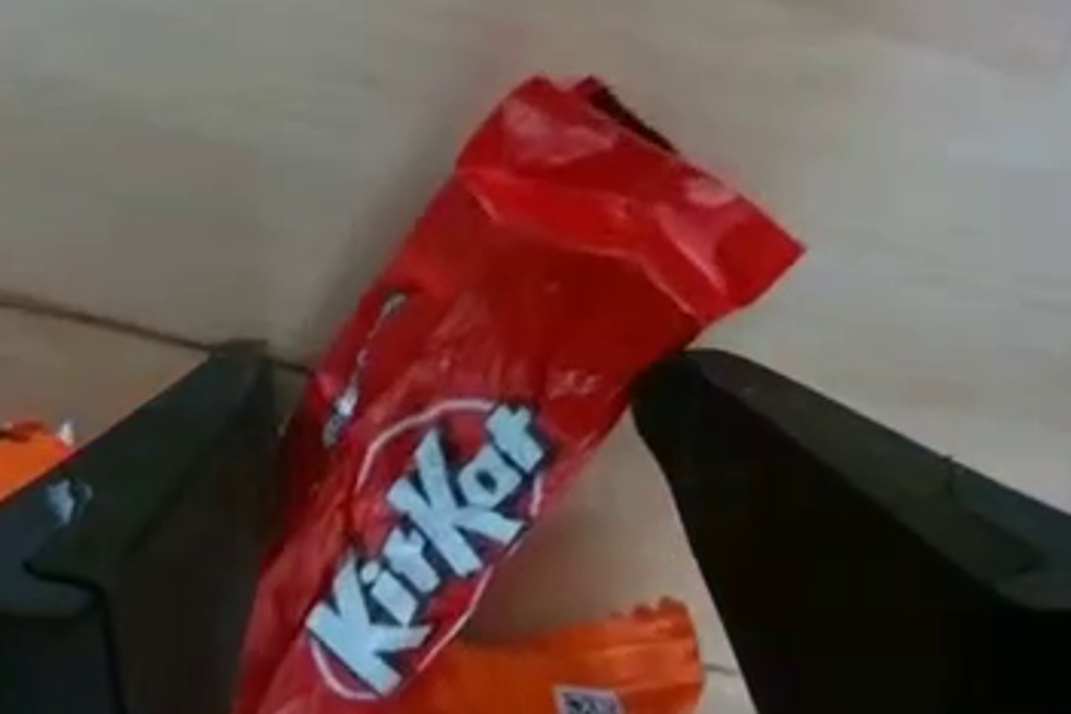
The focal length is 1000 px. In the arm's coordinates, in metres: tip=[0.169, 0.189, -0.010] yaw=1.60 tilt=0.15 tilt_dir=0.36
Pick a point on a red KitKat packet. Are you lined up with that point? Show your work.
Red KitKat packet: at (480, 440)
Spot straight below the gripper: (496, 390)
Offset right in the image ~ -0.003 m
Offset up in the image ~ 0.003 m
Image right, in the arm's axes = (cos(yaw), sin(yaw)) = (cos(1.60), sin(1.60)) = (-0.029, 1.000)
Image up, in the arm's axes = (-sin(yaw), cos(yaw)) = (-1.000, -0.029)
Move = offset right * image right + offset up * image up = -0.003 * (-0.029, 1.000) + 0.003 * (-1.000, -0.029) = (-0.003, -0.003) m
New position = tip + move = (0.169, 0.189) + (-0.003, -0.003) = (0.166, 0.186) m
Distance to move = sqrt((-0.003)**2 + (-0.003)**2) = 0.004 m
Lined up (within 0.02 m)? 0.004 < 0.02, so yes
